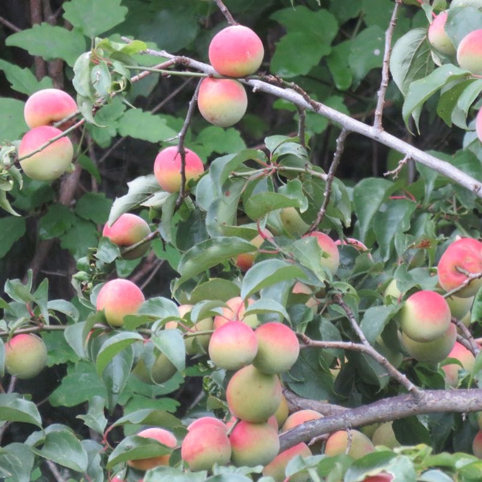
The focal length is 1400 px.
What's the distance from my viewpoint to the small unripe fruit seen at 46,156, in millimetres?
769 millimetres

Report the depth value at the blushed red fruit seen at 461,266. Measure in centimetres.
79.0 centimetres

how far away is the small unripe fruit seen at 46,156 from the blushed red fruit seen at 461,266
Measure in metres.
0.239 metres

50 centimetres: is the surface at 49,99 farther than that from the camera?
yes

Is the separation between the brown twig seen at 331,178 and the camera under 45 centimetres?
no

